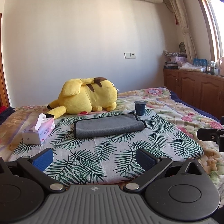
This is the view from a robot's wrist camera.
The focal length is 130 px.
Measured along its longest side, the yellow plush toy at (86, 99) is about 14.4 inches.
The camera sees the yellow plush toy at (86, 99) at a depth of 29.6 inches.
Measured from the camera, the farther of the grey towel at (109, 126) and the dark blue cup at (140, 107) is the dark blue cup.
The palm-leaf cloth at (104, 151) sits 14.9 inches from the camera.
